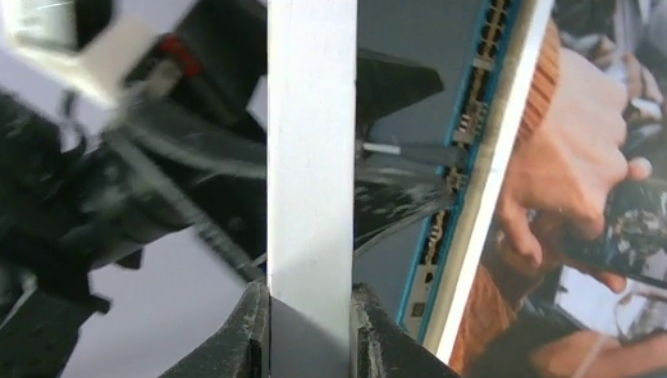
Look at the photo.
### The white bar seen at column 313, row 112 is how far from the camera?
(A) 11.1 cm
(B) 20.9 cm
A

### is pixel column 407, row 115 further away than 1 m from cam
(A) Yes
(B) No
B

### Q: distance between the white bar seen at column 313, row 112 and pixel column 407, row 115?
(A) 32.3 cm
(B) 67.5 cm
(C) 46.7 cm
C

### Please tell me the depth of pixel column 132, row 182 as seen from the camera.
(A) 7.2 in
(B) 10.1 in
B

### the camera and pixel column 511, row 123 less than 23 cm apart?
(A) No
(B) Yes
A

